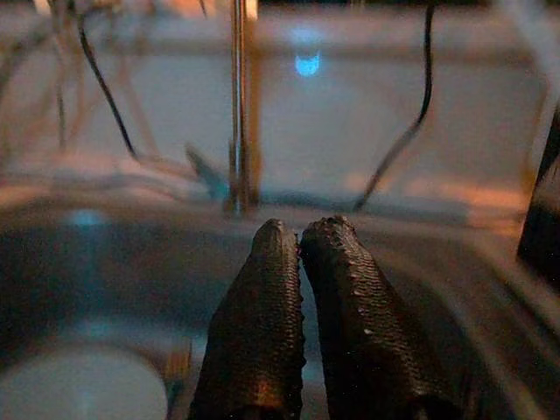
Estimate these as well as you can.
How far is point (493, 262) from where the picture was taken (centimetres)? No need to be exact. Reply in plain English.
The camera sees point (493, 262) at a depth of 33 cm.
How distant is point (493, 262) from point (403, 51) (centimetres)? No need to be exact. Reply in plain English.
The vector from point (403, 51) to point (493, 262) has a length of 24 cm.
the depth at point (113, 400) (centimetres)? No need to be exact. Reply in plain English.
Point (113, 400) has a depth from the camera of 32 cm.
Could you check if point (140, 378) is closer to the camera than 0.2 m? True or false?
false
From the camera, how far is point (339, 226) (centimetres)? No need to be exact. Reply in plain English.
Measured from the camera, point (339, 226) is 9 cm away.
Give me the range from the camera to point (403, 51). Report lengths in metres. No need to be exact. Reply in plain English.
The z-distance from the camera to point (403, 51) is 0.38 m.
